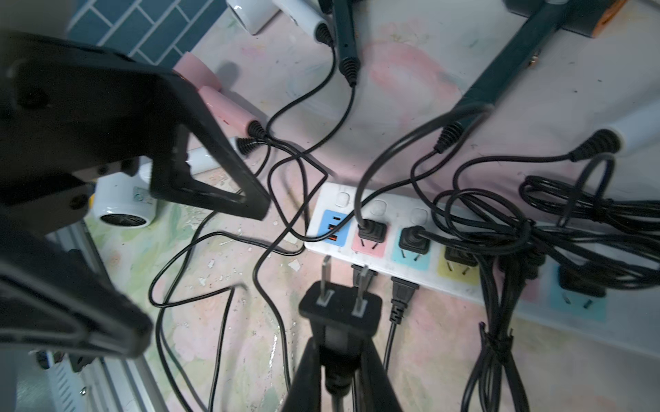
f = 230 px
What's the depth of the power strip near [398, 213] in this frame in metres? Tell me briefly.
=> 0.242 m, roughly.
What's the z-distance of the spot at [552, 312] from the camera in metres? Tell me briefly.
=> About 0.182 m from the camera.
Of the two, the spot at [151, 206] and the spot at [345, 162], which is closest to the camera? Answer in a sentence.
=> I'd say the spot at [345, 162].
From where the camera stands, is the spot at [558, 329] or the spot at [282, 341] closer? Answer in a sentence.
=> The spot at [558, 329] is in front.
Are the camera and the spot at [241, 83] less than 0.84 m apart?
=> Yes.
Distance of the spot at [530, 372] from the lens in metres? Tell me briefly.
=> About 0.197 m.
